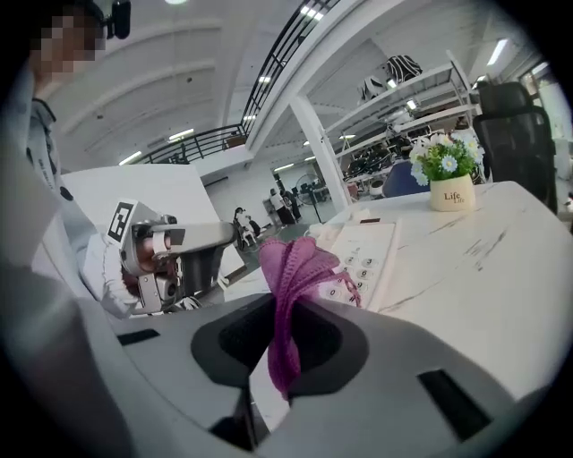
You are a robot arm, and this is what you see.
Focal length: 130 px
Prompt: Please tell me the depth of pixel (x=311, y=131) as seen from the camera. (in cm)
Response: 187.0cm

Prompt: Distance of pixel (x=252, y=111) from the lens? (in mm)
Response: 3065mm

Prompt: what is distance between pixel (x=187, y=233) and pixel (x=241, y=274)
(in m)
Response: 2.461m

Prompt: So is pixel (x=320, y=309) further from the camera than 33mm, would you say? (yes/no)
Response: Yes

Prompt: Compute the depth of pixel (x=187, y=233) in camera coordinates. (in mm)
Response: 135mm

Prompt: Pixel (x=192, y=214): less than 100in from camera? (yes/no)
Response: Yes

